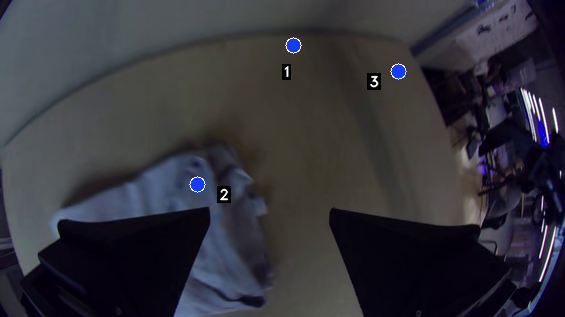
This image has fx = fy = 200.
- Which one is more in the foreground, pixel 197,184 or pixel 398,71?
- pixel 197,184
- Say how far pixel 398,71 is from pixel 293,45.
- roughly 32.6 centimeters
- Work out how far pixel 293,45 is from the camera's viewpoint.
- roughly 36.4 centimeters
